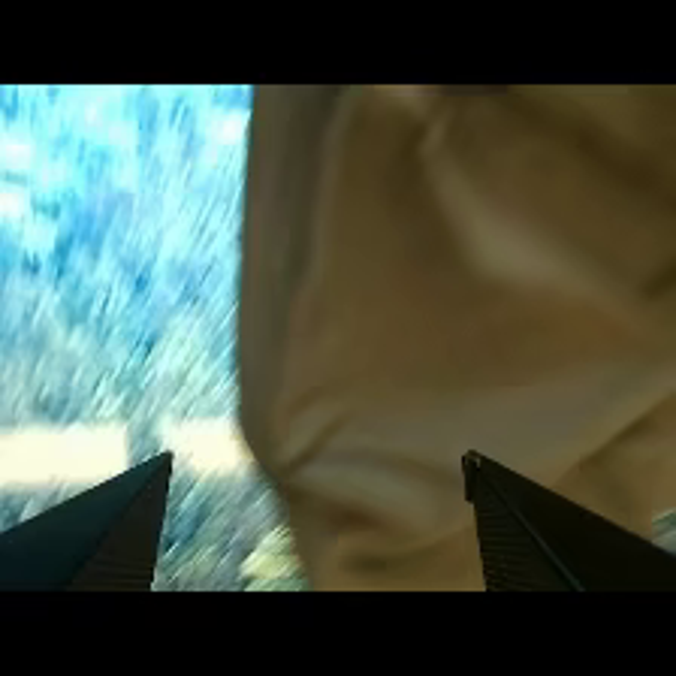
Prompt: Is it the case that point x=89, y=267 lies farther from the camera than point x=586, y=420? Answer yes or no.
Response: no

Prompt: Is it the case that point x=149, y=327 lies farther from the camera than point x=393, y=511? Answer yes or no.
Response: no

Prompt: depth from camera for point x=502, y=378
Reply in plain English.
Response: The scene depth at point x=502, y=378 is 32.8 centimetres.

